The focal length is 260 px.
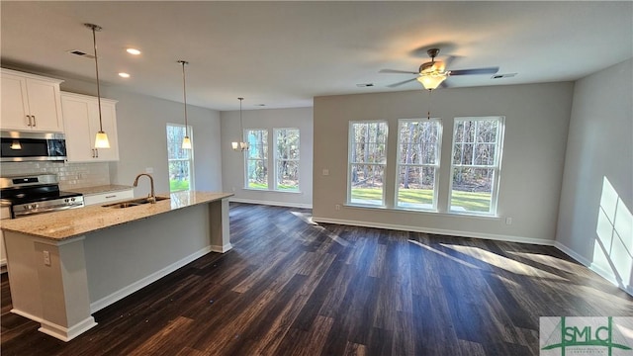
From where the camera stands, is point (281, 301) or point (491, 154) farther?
point (491, 154)

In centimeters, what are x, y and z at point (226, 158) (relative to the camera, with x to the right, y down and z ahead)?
(-265, -57, 778)

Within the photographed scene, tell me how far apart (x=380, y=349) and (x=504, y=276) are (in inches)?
89.2

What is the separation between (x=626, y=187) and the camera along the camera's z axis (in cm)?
309

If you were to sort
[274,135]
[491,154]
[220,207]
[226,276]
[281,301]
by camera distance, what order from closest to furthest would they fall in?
[281,301]
[226,276]
[220,207]
[491,154]
[274,135]

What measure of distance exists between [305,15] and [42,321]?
135 inches

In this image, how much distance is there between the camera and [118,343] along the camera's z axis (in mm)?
2137

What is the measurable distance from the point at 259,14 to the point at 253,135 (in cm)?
559

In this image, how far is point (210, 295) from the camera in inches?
113

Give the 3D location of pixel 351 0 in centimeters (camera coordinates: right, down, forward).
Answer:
(25, -129, 191)

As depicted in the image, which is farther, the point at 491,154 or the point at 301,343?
the point at 491,154

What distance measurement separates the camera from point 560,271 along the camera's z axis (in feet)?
11.5

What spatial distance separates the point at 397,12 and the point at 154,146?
17.8ft

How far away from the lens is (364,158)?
5.45 meters

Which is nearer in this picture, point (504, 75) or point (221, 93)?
point (504, 75)

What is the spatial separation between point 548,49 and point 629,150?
1586 mm

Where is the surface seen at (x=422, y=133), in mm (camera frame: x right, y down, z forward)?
(2029, -840, 5023)

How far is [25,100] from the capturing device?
132 inches

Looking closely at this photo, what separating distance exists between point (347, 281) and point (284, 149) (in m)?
4.67

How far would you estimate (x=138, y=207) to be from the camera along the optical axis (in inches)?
119

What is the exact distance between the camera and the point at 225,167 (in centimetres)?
784

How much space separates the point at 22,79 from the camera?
3285 mm

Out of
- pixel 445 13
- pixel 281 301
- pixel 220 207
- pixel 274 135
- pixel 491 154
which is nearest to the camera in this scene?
pixel 445 13
